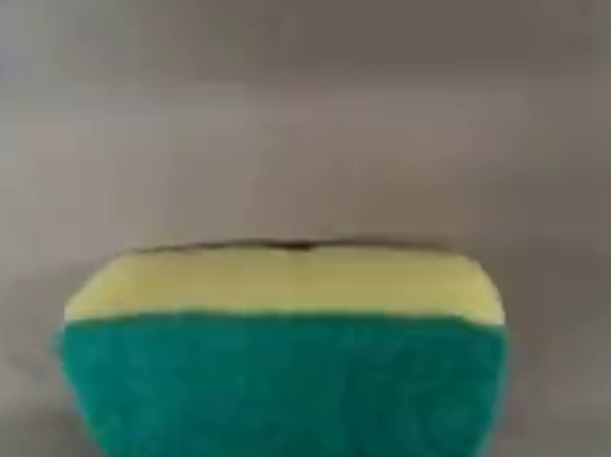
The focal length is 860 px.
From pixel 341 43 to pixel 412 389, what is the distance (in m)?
0.055

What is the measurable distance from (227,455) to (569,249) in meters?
0.068

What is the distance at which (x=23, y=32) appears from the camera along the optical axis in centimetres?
13.7

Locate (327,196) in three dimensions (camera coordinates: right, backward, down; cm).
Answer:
(0.4, -14.5, -0.5)

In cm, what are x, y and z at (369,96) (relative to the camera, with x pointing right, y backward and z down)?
(1.1, -13.9, -2.1)

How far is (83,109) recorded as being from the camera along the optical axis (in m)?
0.142

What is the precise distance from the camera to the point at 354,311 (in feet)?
0.429

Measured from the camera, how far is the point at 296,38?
13.6 cm

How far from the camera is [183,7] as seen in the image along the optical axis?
0.135 meters

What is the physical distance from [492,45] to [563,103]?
0.015 m

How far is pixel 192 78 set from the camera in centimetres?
13.9

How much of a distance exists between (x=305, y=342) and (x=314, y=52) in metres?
0.046

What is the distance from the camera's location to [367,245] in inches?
5.81

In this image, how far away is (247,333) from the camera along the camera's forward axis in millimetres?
131

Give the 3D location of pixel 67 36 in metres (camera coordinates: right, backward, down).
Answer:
(-0.037, -0.137, -0.030)

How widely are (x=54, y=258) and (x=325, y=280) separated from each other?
0.161 ft

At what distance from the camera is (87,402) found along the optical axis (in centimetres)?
13.7
